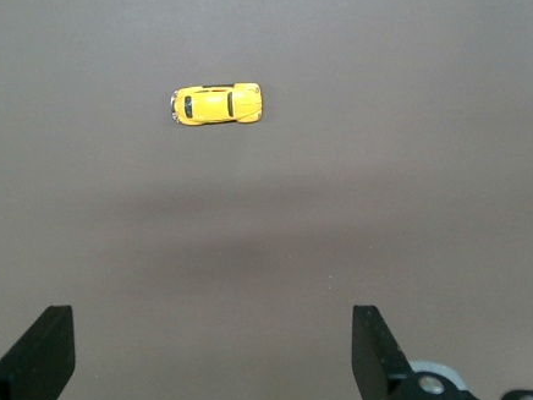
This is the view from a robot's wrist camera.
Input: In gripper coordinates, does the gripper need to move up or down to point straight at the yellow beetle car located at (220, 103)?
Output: Up.
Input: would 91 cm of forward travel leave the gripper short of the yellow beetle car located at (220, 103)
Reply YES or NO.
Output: NO.
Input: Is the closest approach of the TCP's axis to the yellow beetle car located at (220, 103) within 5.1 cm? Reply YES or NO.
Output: NO.
